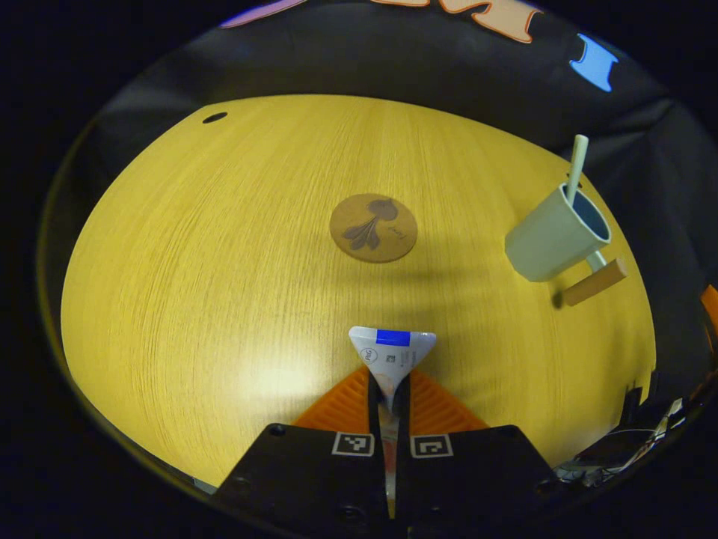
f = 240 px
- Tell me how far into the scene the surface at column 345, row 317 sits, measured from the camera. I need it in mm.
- Close to 169 millimeters.
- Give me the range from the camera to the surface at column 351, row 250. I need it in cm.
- Depth: 19.5 centimeters.
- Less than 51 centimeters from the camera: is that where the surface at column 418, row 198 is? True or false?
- True.
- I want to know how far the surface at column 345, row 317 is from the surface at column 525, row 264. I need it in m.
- 0.185 meters or so.
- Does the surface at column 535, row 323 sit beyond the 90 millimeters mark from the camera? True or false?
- True.
